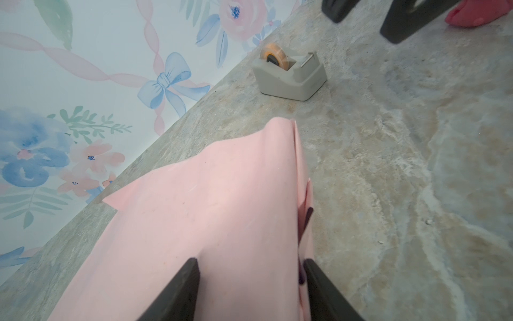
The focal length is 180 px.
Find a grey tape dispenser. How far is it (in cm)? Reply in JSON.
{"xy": [290, 78], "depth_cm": 25.5}
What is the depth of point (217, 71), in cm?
49.5
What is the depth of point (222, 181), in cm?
12.3
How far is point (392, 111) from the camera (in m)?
0.179
